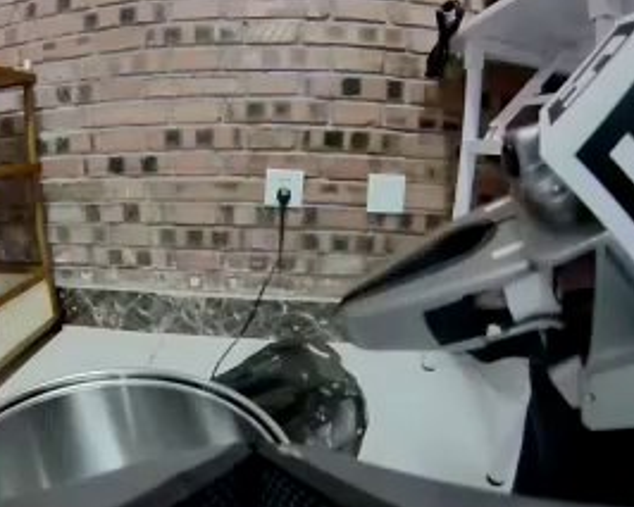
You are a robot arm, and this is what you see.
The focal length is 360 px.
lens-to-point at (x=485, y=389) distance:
79cm
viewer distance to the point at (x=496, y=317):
15cm
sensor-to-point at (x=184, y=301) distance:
87cm
